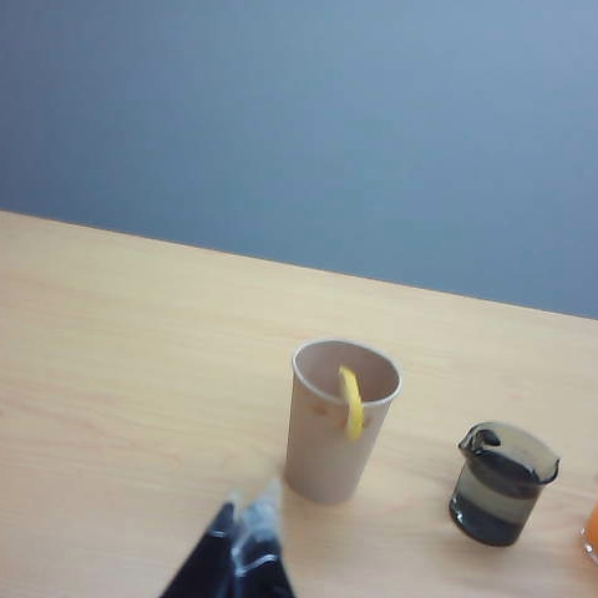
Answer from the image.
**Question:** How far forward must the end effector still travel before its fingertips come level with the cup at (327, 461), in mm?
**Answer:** 205

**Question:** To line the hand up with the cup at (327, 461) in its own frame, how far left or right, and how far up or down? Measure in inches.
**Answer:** 1.1 right, 7.4 down

